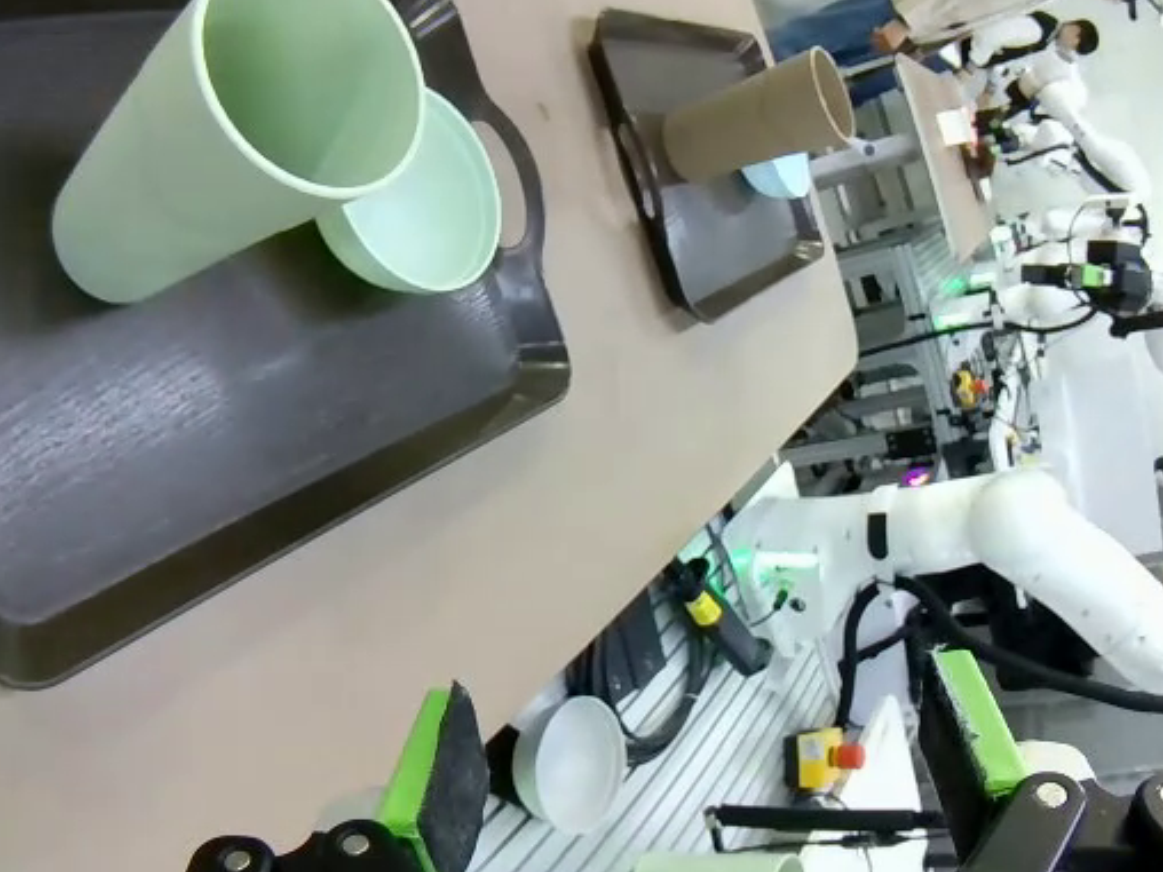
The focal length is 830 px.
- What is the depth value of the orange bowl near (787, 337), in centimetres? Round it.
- There isn't an orange bowl in this view.
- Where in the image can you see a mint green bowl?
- (426, 209)
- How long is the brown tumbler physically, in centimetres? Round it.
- About 17cm, I think.
